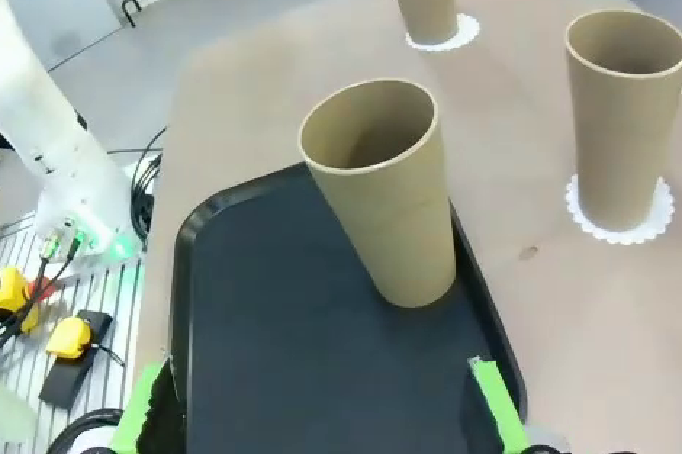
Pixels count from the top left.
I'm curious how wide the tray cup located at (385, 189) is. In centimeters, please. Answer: Best guess: 7.3 centimeters.
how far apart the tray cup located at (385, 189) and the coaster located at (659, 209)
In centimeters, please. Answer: Somewhere around 26.2 centimeters.
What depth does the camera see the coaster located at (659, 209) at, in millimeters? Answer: About 368 millimeters.
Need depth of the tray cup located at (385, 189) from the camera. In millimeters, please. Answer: Its depth is about 286 millimeters.
